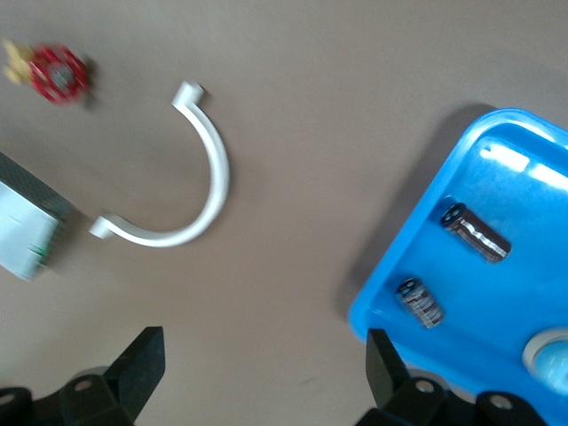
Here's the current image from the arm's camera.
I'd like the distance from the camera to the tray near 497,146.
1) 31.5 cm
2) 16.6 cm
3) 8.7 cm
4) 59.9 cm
1)

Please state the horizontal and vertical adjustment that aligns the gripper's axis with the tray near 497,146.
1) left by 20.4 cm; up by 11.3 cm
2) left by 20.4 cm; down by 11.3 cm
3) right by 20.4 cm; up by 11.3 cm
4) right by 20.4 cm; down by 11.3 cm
3)

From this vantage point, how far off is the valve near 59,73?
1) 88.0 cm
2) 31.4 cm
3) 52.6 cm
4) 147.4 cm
2)

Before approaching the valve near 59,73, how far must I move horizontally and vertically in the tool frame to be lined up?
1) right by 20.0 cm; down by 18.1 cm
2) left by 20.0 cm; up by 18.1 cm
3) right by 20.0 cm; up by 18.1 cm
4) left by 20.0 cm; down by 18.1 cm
2)

